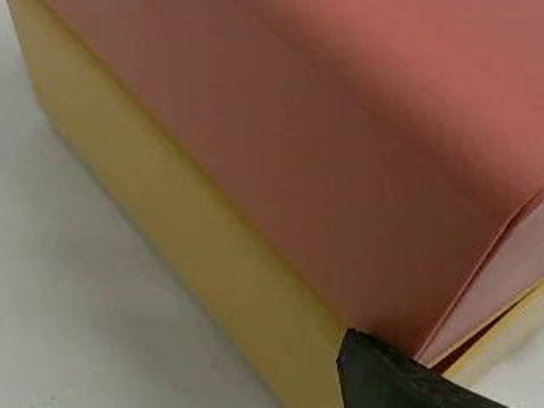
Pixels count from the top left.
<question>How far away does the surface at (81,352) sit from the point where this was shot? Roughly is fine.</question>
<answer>24 cm</answer>
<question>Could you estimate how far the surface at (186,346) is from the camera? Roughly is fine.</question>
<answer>24 cm</answer>
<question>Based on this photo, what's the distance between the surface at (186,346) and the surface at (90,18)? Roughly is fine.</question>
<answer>12 cm</answer>
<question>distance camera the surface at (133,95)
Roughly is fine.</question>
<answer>21 cm</answer>
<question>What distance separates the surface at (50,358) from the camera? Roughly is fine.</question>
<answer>23 cm</answer>
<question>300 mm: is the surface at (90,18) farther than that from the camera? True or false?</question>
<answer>false</answer>
